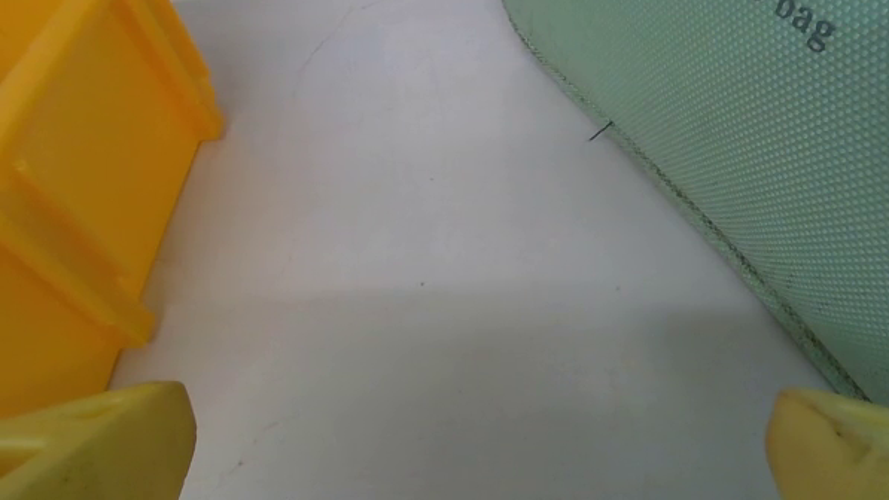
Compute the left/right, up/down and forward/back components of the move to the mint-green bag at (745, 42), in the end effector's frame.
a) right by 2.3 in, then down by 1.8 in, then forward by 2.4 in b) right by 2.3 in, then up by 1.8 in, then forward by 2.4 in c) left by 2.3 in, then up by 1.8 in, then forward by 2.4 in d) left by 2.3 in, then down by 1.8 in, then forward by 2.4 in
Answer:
b
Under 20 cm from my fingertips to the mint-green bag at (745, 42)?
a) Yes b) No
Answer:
a
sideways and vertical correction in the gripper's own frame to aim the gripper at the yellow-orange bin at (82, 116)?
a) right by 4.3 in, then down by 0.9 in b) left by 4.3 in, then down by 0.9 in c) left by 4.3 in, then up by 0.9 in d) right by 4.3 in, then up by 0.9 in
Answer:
c
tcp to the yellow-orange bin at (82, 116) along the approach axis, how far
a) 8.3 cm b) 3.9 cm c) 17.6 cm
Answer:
a
